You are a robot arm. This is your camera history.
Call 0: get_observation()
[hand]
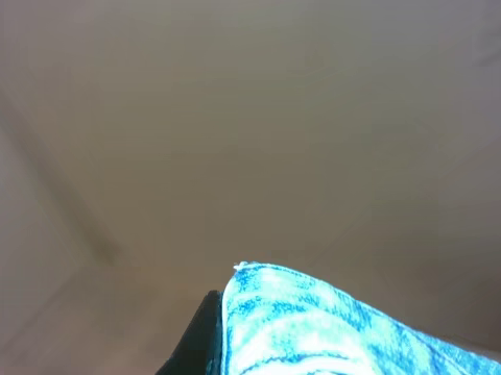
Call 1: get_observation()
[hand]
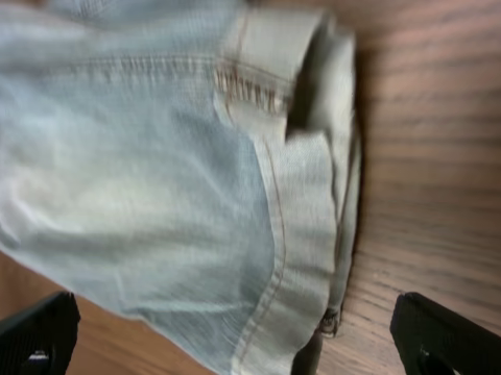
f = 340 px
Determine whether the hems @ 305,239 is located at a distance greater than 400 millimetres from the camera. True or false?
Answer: false
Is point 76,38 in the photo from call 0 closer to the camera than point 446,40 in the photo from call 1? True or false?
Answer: false
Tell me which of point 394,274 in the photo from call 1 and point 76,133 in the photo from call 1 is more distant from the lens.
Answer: point 76,133 in the photo from call 1
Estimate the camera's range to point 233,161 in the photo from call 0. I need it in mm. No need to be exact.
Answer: 581 millimetres
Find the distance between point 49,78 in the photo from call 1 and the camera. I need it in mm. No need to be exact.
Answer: 217 millimetres
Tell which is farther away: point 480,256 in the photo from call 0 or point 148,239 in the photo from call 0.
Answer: point 148,239 in the photo from call 0
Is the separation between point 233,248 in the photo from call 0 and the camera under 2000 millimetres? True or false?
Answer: true
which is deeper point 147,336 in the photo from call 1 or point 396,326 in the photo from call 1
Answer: point 147,336 in the photo from call 1
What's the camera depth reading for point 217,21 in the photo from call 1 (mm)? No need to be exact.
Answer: 162 millimetres
